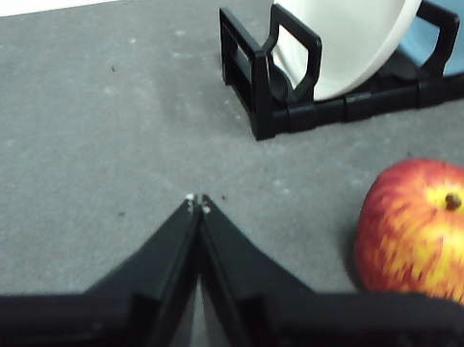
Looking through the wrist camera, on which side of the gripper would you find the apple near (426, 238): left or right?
right

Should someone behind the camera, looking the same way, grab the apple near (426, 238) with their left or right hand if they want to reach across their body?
left

